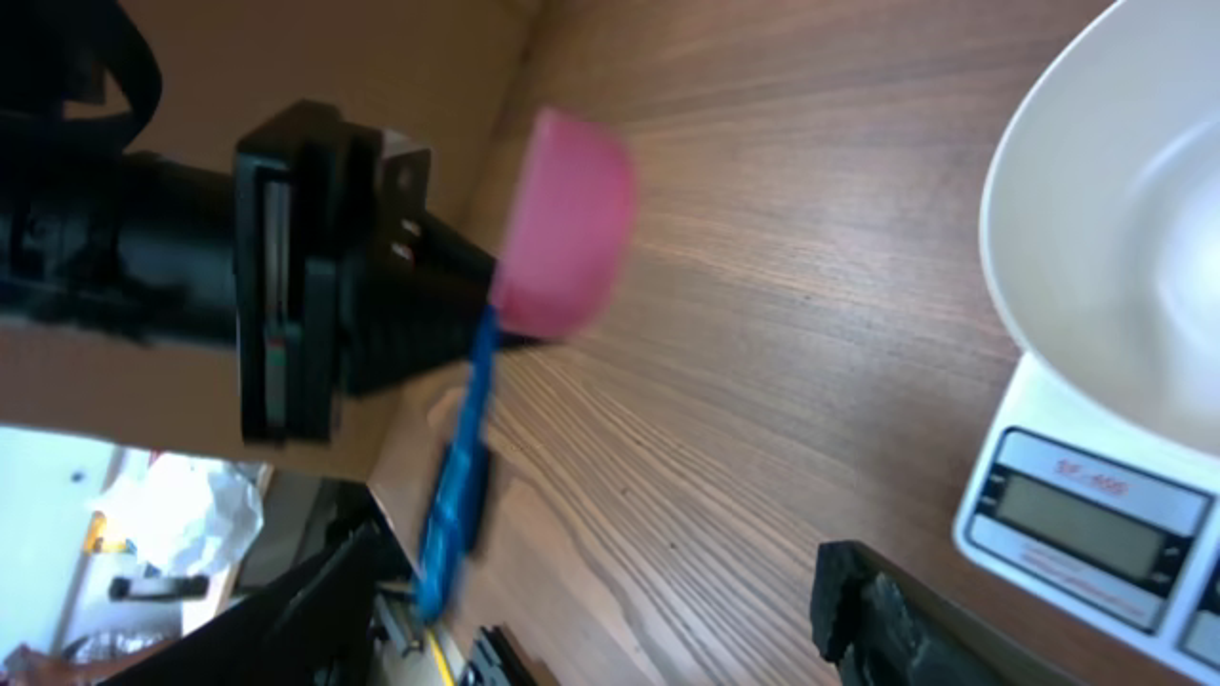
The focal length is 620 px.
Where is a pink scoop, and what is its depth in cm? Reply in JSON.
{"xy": [574, 206], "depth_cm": 18.1}
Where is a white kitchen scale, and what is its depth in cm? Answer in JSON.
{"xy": [1087, 523], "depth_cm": 23.8}
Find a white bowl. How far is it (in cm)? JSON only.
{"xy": [1098, 227], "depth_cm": 23.2}
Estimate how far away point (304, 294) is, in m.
0.176
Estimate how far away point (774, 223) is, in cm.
42.1
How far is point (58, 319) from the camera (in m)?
0.172
